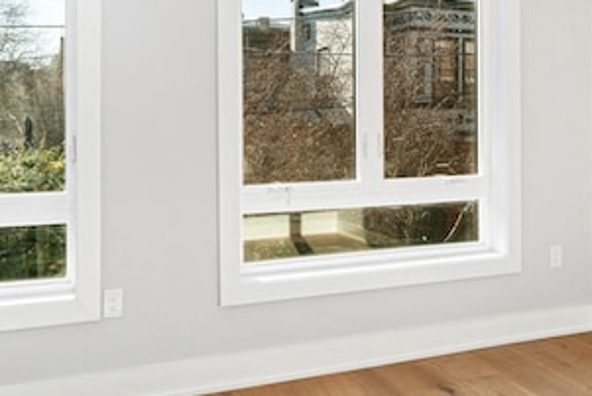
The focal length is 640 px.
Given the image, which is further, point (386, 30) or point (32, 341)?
point (386, 30)

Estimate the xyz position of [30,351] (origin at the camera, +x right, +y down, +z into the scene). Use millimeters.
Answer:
(-1116, 630, 2873)

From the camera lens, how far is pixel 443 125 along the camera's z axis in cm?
362

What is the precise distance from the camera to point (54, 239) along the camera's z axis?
2.97m

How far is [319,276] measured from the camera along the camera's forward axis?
3273 millimetres

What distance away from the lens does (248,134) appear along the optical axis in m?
3.23

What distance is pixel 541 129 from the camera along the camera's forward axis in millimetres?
3638

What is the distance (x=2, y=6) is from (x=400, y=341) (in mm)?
2523

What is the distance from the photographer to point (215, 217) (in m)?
3.07

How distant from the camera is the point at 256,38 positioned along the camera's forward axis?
125 inches

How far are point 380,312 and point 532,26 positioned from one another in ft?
6.00

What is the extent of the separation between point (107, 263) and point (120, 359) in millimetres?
435

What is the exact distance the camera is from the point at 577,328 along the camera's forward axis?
384cm

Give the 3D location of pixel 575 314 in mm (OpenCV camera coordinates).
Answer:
(1670, 679, 3839)

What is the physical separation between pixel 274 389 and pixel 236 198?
0.91 metres

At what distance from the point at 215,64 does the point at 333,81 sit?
69 cm

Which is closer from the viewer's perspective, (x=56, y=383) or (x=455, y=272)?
(x=56, y=383)

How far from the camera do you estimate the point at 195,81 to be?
2959mm

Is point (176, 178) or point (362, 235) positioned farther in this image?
point (362, 235)

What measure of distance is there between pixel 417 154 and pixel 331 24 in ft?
2.91

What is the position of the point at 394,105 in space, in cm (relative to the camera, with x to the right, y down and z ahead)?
(55, -52, 349)
